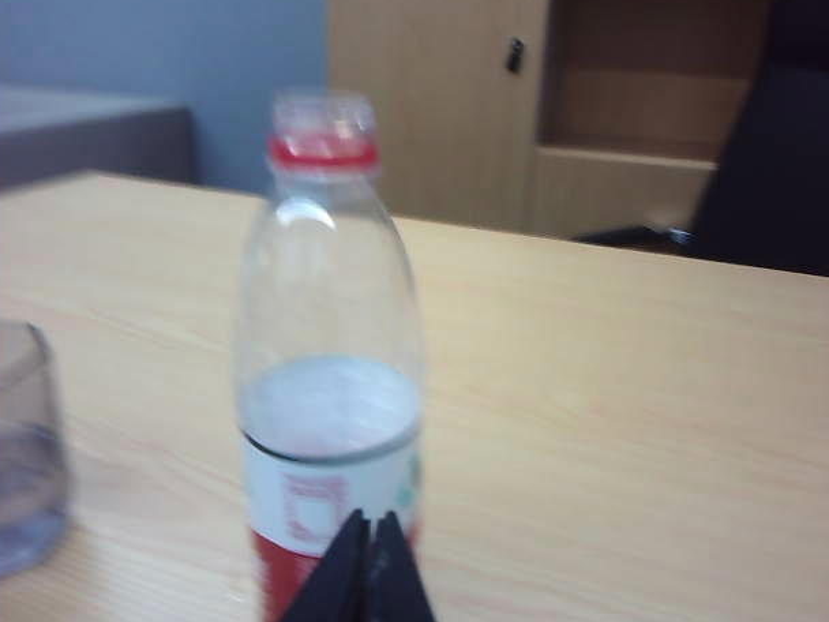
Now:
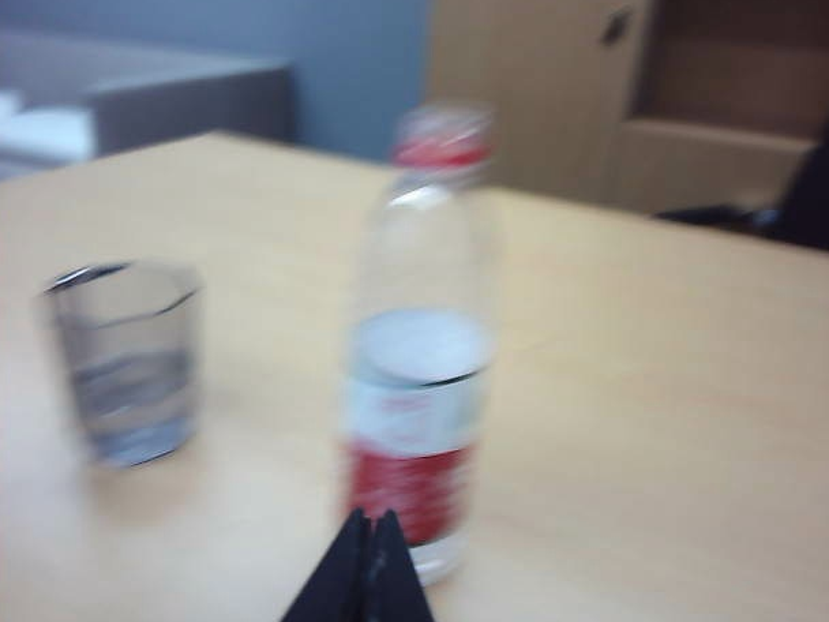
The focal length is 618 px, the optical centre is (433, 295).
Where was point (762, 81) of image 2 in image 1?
[659, 105]
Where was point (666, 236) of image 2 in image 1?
[592, 258]
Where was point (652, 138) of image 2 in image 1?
[562, 163]
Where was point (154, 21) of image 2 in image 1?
[35, 64]
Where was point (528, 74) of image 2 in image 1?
[436, 105]
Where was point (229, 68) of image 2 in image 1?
[119, 110]
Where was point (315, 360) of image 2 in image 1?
[213, 430]
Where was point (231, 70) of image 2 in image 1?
[121, 111]
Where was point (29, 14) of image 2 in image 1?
out of view
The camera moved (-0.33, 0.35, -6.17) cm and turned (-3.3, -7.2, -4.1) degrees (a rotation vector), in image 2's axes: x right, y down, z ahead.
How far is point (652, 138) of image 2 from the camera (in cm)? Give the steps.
Match in image 1: (562, 163)
Lens distortion: small
Without the rotation = (562, 163) rotated by (3.3, 7.2, 4.1) degrees = (659, 133)
Disparity in x = 659 - 652 = 7 px, too small to triangulate
Depth by eye ≈ 139.8 cm
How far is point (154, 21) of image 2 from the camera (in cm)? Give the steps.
Match in image 1: (35, 64)
Lens distortion: small
Without the rotation = (35, 64) rotated by (3.3, 7.2, 4.1) degrees = (147, 16)
Disparity in x = 147 - 154 = -7 px, too small to triangulate
Depth by eye ≈ 248.3 cm
